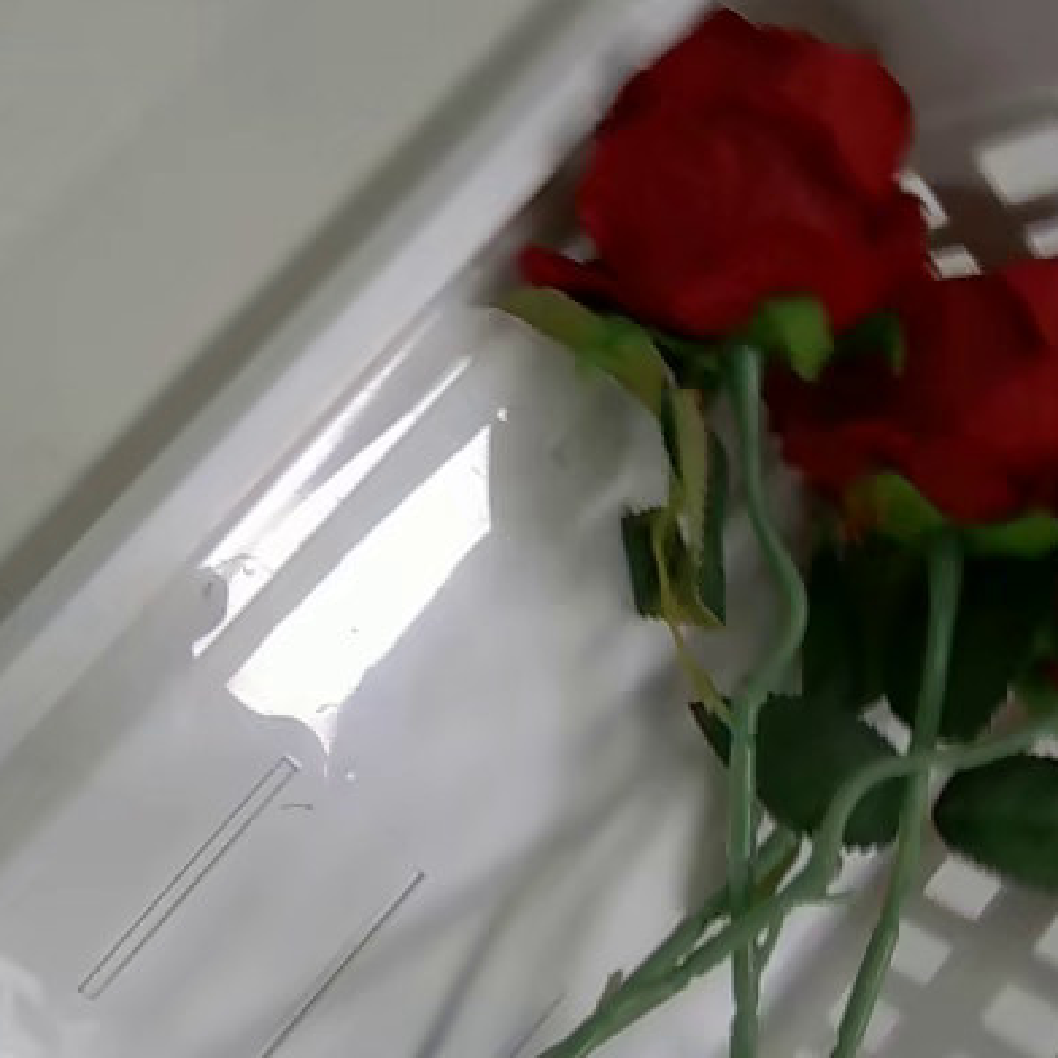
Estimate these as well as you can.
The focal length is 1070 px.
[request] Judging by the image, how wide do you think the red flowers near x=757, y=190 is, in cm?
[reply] approx. 6.7 centimeters
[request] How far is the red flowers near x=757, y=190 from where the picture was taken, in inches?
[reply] approx. 8.2 inches
